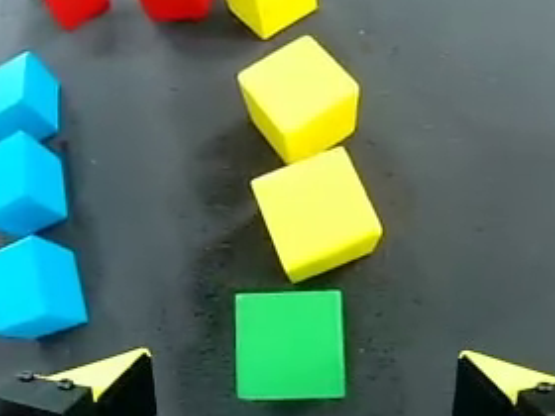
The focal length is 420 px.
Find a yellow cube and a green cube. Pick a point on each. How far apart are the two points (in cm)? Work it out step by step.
Yellow cube: pixel (316, 207), depth ≈ 12.1 cm
Green cube: pixel (290, 335), depth ≈ 11.1 cm
Gap in the image plane ≈ 3.6 cm
Depth gap = 12.1 − 11.1 = 1.0 cm
Straight-line distance = √(gap in the image plane² + depth gap²) = √(3.6² + 1.0²) = 3.7 cm
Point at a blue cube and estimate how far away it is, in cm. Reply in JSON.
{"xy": [30, 280], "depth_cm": 11.9}
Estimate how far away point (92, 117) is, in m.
0.172
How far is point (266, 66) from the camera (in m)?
0.137
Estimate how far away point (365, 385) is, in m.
0.133
